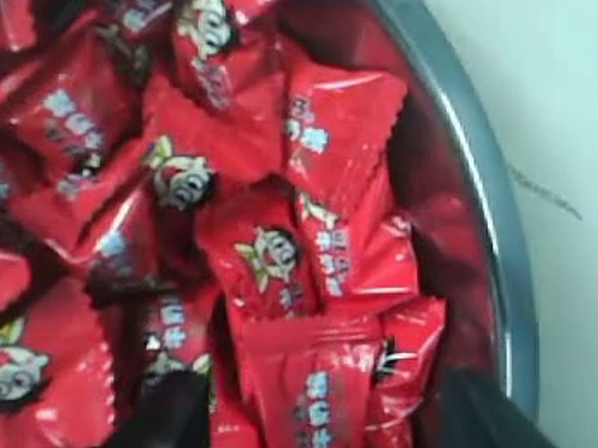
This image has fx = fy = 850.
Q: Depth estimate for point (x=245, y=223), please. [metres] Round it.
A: 0.17 m.
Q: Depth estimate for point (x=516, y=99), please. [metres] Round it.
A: 0.19 m.
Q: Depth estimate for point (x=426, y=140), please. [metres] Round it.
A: 0.16 m.
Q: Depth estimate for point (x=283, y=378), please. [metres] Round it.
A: 0.16 m.
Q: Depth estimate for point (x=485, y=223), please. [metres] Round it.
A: 0.15 m.
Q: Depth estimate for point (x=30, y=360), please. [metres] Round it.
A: 0.14 m.
